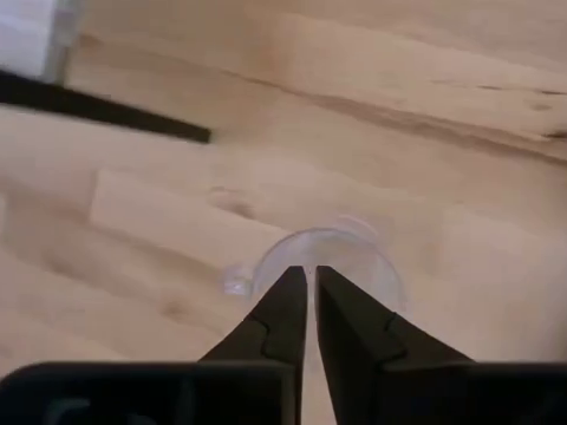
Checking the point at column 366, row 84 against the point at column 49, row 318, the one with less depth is the point at column 366, row 84.
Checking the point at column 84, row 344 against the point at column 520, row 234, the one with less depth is the point at column 520, row 234.
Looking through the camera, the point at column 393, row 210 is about 25 cm away.
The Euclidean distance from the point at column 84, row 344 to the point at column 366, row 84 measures 29 cm.
